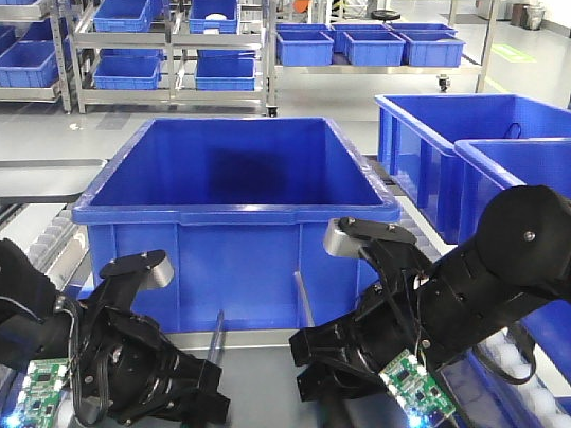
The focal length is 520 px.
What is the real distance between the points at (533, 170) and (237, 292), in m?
0.50
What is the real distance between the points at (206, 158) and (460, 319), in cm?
73.2
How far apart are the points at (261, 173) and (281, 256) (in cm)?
44.1
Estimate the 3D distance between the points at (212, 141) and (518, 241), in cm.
75.5
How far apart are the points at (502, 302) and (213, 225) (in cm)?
32.9
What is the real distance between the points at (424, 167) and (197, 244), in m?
0.52
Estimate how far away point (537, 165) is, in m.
0.79
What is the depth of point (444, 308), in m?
0.34
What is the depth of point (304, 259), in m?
0.59
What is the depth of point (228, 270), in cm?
59.1
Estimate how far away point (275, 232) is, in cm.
57.7
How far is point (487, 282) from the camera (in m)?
0.31
